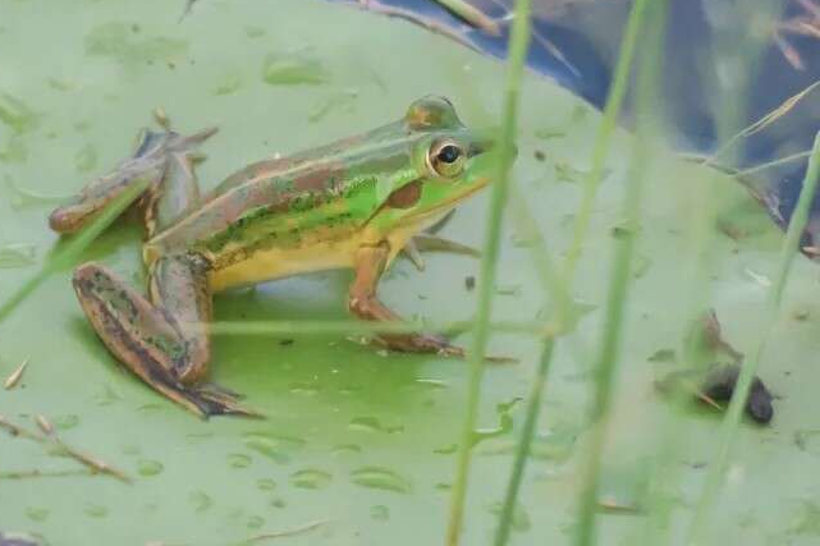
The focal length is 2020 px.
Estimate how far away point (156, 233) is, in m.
0.34
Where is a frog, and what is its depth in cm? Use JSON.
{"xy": [271, 234], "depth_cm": 34.5}
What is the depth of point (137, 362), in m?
0.32
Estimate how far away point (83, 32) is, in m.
0.37
